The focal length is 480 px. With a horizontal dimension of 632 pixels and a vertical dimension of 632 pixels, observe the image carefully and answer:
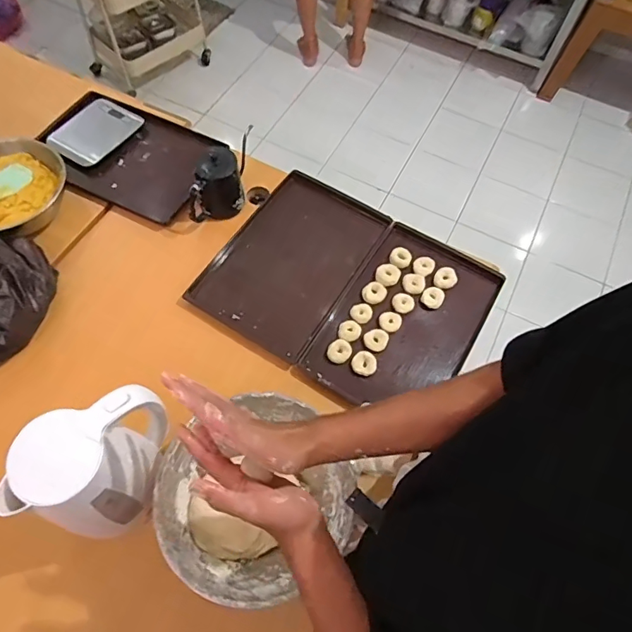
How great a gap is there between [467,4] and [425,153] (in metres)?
0.715

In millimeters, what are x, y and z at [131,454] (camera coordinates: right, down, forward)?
(-237, 178, 614)

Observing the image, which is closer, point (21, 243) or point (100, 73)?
point (21, 243)

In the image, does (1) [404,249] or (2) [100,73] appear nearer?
(1) [404,249]

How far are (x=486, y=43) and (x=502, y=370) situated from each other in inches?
88.02

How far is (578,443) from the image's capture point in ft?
1.378

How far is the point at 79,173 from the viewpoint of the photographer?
3.180ft

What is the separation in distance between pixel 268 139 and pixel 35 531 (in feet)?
5.637

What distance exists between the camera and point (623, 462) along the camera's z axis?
0.401 metres

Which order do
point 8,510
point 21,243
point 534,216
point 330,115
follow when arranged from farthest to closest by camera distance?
point 330,115
point 534,216
point 21,243
point 8,510

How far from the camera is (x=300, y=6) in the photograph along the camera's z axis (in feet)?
6.924

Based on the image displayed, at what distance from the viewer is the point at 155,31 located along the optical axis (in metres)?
1.951

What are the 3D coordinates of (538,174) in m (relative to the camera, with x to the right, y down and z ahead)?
(0.929, -0.591, 2.002)

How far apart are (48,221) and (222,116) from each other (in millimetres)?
1342

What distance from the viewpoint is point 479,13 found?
6.980 feet

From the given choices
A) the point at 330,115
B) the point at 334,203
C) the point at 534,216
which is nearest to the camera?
the point at 334,203

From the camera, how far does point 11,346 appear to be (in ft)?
2.469

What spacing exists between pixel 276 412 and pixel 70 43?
2256 millimetres

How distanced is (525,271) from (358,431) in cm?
156.8

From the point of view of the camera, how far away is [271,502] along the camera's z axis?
418 mm

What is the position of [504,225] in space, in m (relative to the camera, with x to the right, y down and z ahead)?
(0.753, -0.362, 1.910)

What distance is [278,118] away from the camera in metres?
2.089
